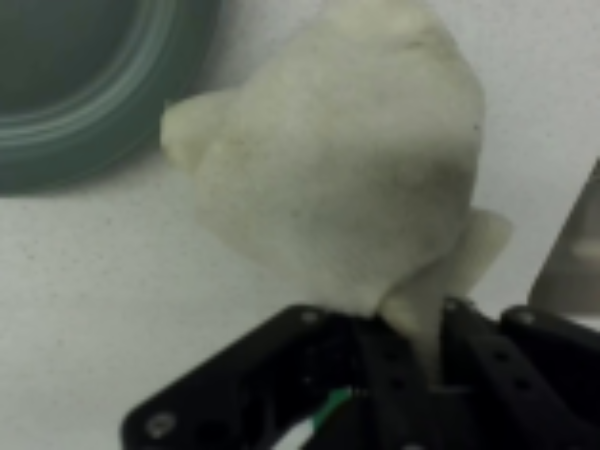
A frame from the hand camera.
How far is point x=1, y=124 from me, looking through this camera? 24.9cm
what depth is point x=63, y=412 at 36.3cm
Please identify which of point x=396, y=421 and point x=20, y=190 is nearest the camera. point x=396, y=421
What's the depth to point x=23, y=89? 24.6cm
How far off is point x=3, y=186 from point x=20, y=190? 0.9cm
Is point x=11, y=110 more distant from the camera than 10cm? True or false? true
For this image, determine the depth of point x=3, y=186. 24.2cm
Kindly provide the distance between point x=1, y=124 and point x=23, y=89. 2.4cm
